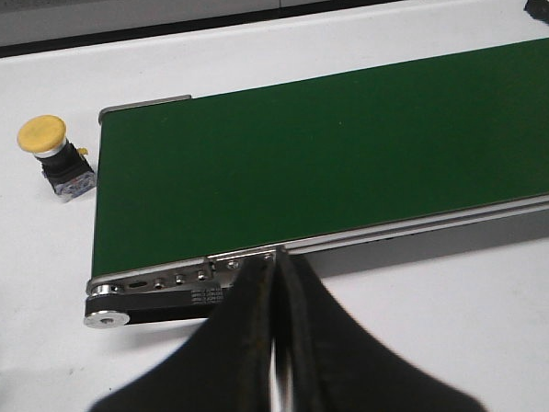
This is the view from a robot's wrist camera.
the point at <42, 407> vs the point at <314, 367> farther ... point at <42, 407>
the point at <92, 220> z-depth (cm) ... 40.7
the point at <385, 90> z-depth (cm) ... 37.6
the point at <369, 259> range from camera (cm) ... 37.1
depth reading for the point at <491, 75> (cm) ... 37.8
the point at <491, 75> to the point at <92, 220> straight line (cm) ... 36.5
